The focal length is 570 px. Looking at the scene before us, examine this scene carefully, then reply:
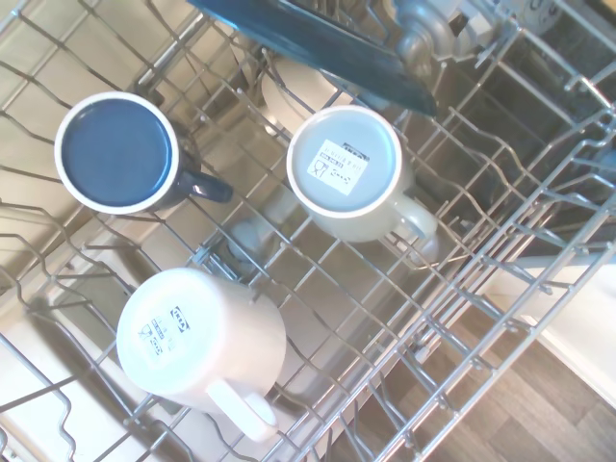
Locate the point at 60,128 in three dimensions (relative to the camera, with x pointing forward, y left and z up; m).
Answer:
(0.398, 0.175, 0.072)

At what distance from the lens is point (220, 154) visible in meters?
0.495

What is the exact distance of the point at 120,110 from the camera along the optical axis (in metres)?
0.398

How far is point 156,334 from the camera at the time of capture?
1.276ft

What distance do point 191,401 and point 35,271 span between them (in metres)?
0.200

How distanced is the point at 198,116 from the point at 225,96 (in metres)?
0.029

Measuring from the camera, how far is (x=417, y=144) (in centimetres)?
46.1

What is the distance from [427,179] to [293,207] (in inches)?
4.52

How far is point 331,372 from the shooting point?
0.496 metres

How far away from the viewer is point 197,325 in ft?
1.248

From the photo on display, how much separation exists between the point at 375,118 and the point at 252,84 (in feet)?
0.509

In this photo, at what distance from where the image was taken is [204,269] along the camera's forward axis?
1.630ft

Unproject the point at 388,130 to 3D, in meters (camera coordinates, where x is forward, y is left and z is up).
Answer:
(0.365, -0.046, 0.066)

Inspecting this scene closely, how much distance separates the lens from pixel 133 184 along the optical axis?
40.1 cm

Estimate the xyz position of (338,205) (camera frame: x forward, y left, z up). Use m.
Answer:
(0.371, -0.014, 0.019)

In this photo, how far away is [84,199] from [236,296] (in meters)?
0.122

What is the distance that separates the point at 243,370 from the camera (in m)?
0.393

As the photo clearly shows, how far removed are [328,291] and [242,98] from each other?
7.06 inches
